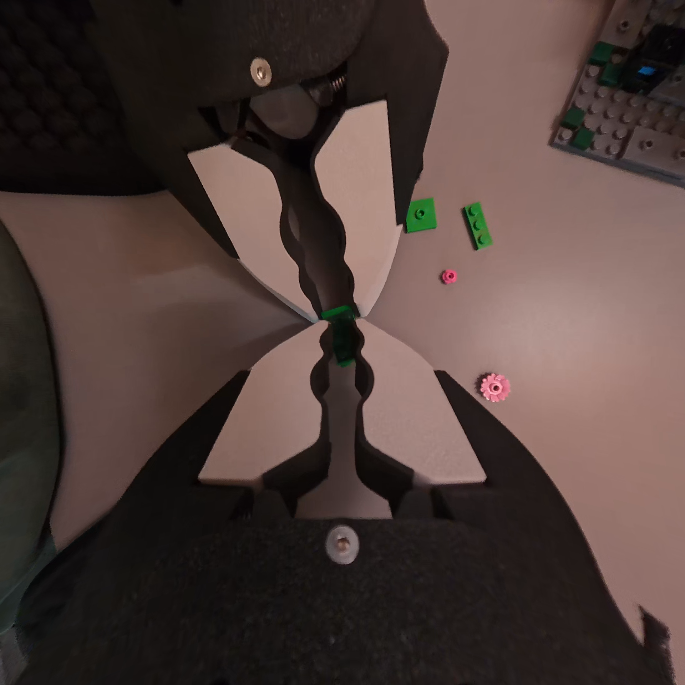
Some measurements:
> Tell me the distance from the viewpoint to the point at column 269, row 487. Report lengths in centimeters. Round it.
approx. 6 cm
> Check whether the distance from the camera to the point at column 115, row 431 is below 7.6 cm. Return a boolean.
false
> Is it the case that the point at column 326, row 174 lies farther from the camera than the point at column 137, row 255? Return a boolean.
false
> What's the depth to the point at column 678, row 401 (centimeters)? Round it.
approx. 15 cm
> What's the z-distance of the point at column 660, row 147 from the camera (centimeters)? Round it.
approx. 14 cm
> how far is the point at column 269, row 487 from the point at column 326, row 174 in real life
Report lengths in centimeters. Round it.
approx. 10 cm
